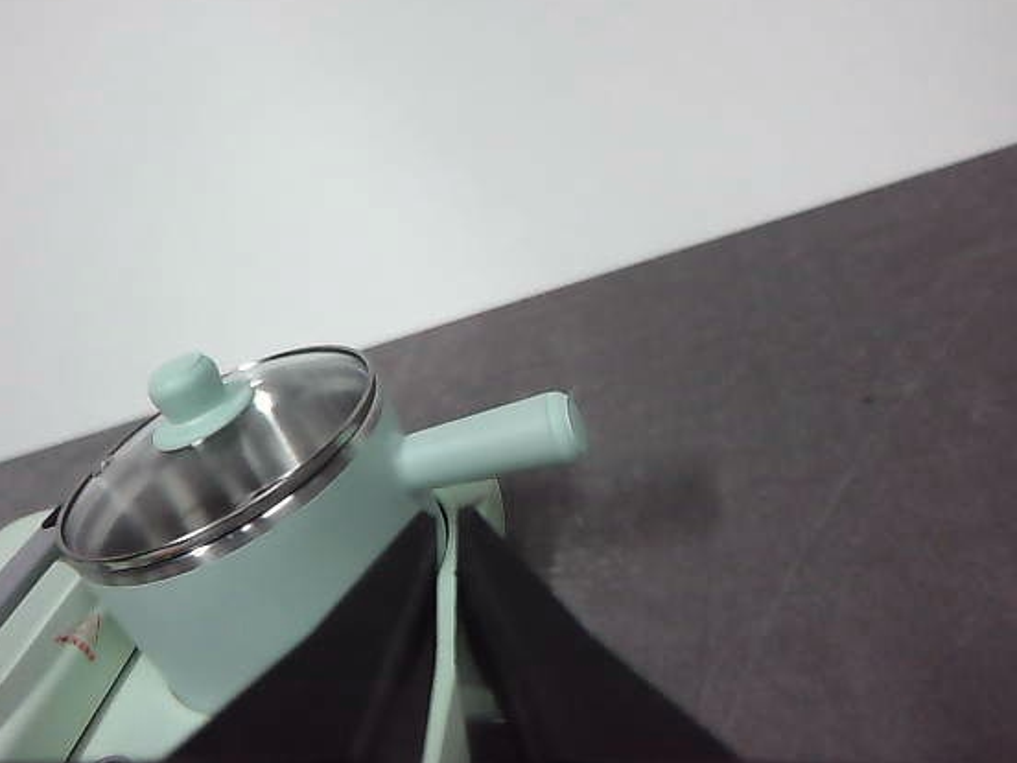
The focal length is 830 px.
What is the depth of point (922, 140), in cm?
66.3
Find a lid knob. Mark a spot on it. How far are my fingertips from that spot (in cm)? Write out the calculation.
Where the fingertips would meet: pixel (449, 538), depth ≈ 12.3 cm
Lid knob: pixel (192, 397), depth ≈ 36.4 cm
Ahead = object depth − fingertip depth = 36.4 − 12.3 = 24.1 cm
Right of the fingertips ≈ -11.0 cm
Down from the fingertips ≈ -0.4 cm
Distance = √(ahead² + right² + down²) = √(24.1² + (-11.0)² + (-0.4)²) = 26.5 cm
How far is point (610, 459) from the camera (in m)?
0.505
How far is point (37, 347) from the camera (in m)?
0.934
